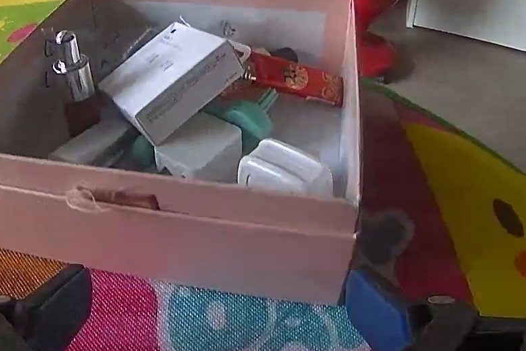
- With the red packet as the reference, is the pink cardboard box at (156, 223) to its left or right in the image?
- Left.
- Direction check: does moving the chrome fitting to the white carton at (174, 87) mean going left or right in the image?
- Right.
- if the fingers only open to 40 mm, is the white carton at (174, 87) too wide for them? (yes/no)
- Yes.
- In the image, does the pink cardboard box at (156, 223) appear up or down from the chrome fitting?
- Down.
- Camera-relative depth: does the pink cardboard box at (156, 223) move closer or farther to get to the red packet?
- Farther.
